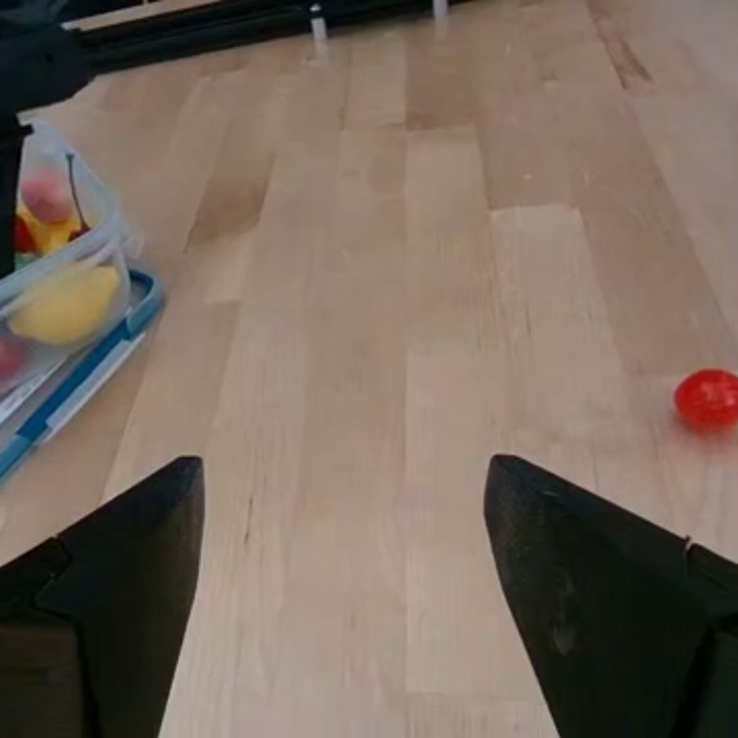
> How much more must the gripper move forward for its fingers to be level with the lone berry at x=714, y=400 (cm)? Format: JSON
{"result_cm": 13.3}
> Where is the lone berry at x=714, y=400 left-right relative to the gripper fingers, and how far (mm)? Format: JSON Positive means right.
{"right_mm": 154}
